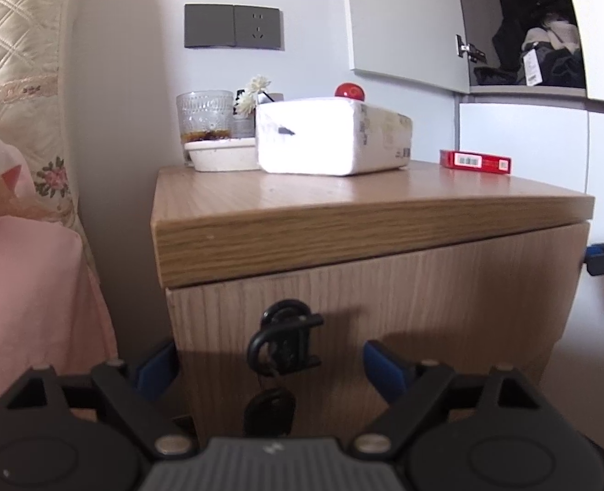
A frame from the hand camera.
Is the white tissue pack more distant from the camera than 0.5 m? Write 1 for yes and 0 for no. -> 0
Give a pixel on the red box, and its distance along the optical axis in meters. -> [474, 161], 0.380 m
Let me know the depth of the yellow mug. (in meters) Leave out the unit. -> No yellow mug in this image.
